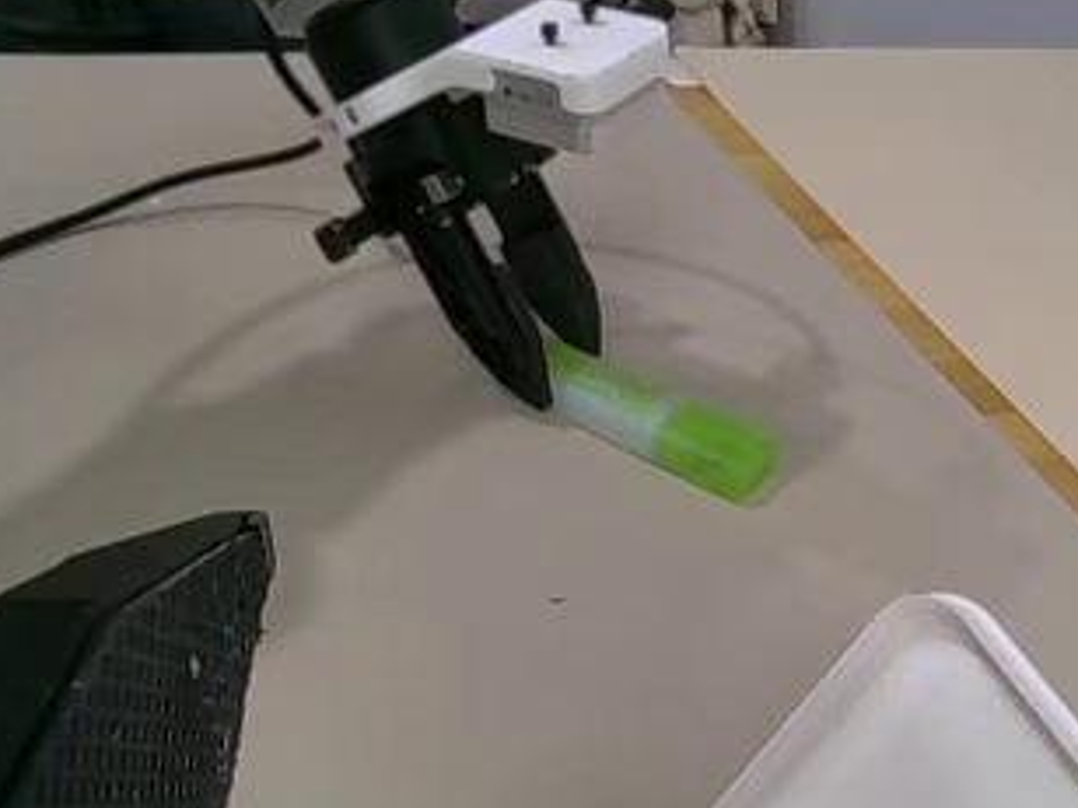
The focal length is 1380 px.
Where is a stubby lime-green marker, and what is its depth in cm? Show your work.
Pixel: (687, 438)
Opposite edges: (552, 372), (769, 477)
Size in pixels = √((769 - 552)² + (477 - 372)²) = 241 px
True size ≈ 8.0 cm
Distance from the camera = focal length × true size / size in pixels = 1380 × 8.0 / 241 = 45.8 cm
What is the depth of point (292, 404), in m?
0.437
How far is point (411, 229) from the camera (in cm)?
42.6
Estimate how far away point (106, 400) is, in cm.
42.7
